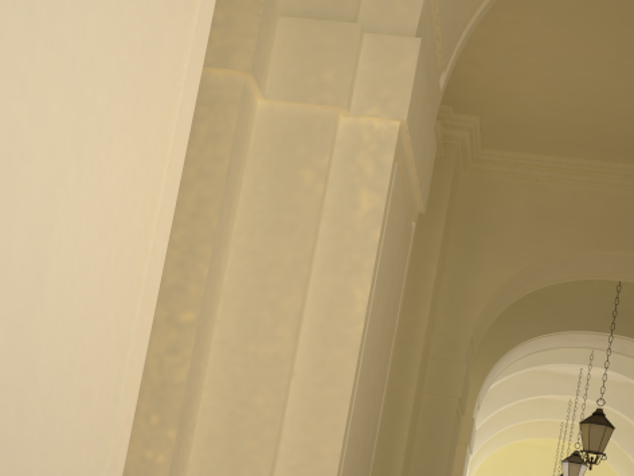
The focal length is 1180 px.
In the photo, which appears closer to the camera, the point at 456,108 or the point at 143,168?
the point at 143,168

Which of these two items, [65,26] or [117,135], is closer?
[65,26]

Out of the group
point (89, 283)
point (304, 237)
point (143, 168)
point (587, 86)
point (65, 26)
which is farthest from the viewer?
point (587, 86)

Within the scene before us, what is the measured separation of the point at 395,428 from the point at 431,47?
706 cm

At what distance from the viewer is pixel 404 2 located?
6.16 meters

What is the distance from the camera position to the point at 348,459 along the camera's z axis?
19.1 feet

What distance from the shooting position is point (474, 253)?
14507 millimetres

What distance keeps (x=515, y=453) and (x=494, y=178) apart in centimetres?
2668

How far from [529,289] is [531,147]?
7.01 feet

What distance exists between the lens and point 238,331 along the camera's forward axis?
570cm

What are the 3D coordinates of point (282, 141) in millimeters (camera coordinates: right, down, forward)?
(-171, -460, 5941)

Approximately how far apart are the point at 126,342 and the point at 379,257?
354 cm

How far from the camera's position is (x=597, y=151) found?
1412 centimetres

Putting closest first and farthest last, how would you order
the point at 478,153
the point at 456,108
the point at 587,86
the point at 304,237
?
the point at 304,237 → the point at 587,86 → the point at 456,108 → the point at 478,153

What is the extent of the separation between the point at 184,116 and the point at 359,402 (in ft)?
11.4

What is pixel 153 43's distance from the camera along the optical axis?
2.43 meters

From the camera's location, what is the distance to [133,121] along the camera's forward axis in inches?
92.8

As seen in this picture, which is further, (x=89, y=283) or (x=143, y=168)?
(x=143, y=168)

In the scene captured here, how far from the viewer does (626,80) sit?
12.2 metres

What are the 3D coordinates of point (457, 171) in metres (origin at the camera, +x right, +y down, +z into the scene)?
(1.65, -0.75, 14.28)

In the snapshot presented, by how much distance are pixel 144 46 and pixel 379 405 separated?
4613 millimetres

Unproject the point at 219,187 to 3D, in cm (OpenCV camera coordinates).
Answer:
(-46, -23, 560)

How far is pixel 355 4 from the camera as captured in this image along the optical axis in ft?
20.0
